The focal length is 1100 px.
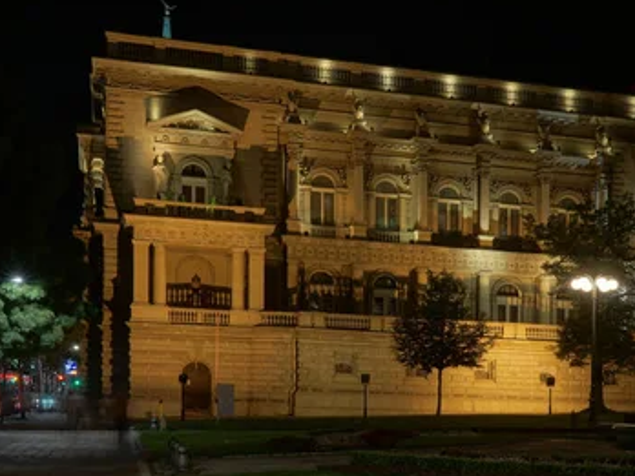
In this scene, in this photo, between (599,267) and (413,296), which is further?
(413,296)

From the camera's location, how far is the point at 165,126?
59.5 m

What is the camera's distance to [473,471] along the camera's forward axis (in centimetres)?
1857

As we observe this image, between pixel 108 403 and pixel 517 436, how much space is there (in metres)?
27.5

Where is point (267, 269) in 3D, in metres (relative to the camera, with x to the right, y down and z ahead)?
(-2.77, 1.72, 61.54)

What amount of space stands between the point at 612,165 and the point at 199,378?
28.4 meters

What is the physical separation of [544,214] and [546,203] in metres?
0.69

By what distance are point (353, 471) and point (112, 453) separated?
13228 mm

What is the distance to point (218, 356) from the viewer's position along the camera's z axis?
57.4 metres

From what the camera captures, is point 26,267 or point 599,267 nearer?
point 26,267

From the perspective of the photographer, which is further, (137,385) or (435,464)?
(137,385)

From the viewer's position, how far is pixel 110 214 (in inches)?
2345

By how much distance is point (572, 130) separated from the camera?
6734cm

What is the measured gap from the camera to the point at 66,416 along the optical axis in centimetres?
6050

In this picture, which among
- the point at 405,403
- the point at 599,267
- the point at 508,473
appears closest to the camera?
the point at 508,473

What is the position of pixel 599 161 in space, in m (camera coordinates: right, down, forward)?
(17.35, -4.72, 66.80)

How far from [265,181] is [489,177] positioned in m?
13.9

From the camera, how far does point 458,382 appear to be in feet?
199

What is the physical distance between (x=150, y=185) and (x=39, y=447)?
25.5 metres

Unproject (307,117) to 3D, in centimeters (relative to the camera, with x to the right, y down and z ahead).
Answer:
(-56, -686, 6286)

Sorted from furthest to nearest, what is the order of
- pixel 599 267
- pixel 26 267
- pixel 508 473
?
pixel 599 267
pixel 26 267
pixel 508 473

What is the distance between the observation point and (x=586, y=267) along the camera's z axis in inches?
2011

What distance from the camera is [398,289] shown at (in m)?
63.2
